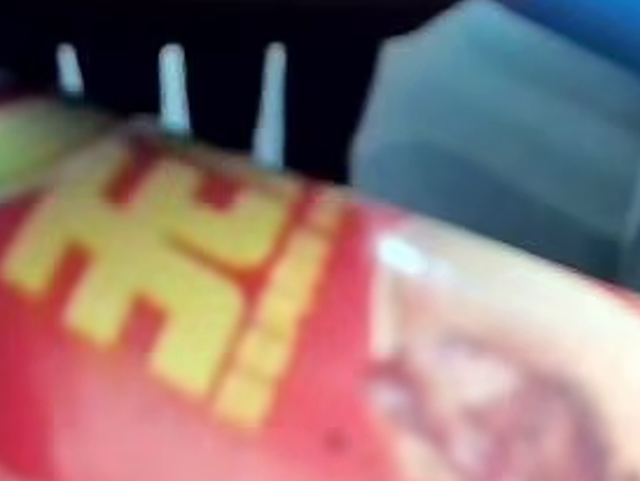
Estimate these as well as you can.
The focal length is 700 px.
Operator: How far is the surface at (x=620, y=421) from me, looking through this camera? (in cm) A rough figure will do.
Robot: ~8 cm
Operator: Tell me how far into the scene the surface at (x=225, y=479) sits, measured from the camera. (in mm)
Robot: ~71 mm
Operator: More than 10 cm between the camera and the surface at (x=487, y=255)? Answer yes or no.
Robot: no
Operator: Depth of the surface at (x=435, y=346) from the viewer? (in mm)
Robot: ~77 mm
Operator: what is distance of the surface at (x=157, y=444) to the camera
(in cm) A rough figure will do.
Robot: ~7 cm
